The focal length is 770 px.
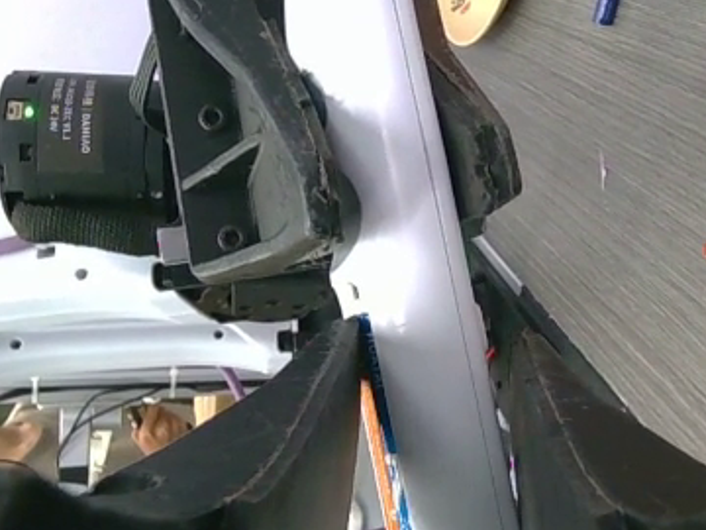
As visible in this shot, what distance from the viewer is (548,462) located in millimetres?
83

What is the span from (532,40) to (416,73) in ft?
1.291

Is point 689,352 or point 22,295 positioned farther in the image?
point 22,295

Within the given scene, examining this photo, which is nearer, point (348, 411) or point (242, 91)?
point (348, 411)

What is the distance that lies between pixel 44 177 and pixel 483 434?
19.0cm

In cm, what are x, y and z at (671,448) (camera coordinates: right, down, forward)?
(3.6, 2.1, 8.4)

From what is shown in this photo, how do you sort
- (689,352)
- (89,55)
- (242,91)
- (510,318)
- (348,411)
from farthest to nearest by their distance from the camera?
(89,55), (510,318), (689,352), (242,91), (348,411)

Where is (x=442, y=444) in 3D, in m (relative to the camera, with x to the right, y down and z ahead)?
(0.015, 0.030, 0.128)

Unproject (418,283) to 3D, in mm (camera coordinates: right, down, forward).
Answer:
(11, 3, 128)

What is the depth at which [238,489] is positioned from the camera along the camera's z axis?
7.2cm

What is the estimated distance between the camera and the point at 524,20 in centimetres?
50.4

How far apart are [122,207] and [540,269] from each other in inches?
11.27

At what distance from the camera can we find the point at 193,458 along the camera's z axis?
0.274 ft

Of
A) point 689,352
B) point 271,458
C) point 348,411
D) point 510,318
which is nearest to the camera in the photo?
point 271,458

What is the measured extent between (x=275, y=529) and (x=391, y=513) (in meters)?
0.079

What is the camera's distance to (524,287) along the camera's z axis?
499mm

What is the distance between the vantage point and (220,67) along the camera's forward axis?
0.192 meters

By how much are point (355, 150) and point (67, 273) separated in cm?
26.2

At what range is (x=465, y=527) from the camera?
12.7cm

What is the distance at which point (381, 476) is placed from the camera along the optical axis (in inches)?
5.65

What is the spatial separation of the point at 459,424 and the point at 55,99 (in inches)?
7.75

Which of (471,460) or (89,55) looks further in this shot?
(89,55)

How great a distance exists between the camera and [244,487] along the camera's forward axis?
0.072 meters
